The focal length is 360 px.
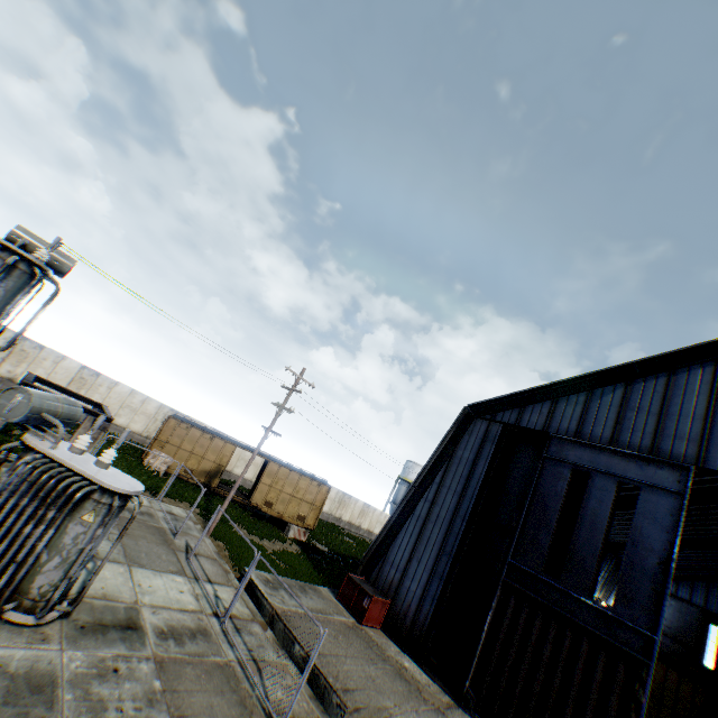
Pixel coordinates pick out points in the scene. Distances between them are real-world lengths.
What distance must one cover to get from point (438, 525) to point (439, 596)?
9.25ft

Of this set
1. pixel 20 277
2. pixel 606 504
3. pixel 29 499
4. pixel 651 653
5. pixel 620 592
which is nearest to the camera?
pixel 29 499

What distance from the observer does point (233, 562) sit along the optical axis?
1627 cm

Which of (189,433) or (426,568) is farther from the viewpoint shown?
(189,433)

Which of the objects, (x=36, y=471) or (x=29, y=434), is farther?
(x=29, y=434)

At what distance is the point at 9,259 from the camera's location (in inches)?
360

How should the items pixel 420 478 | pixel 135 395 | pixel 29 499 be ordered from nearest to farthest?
pixel 29 499 < pixel 420 478 < pixel 135 395

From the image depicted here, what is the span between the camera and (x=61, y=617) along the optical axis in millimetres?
7898

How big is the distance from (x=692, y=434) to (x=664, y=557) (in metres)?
4.39

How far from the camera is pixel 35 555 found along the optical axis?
23.0 feet

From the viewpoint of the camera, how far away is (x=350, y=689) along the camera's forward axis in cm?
999

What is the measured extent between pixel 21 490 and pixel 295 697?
7.33 metres

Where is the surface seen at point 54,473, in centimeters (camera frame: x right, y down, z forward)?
(-673, 254, 793)

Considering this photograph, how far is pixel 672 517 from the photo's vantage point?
11781 millimetres

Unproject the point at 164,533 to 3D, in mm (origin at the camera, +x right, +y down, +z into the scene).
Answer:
(-8099, 7259, 14938)

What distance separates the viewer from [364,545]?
38.1 m

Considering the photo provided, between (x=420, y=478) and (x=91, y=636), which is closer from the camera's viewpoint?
(x=91, y=636)

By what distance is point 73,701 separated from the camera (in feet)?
20.5

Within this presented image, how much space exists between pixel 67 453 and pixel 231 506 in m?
18.4

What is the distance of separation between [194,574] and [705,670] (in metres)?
56.5

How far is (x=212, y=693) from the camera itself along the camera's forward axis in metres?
8.03

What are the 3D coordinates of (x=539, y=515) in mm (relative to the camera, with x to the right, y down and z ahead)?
(7155, 6219, 14266)

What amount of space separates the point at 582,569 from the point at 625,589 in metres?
1.23
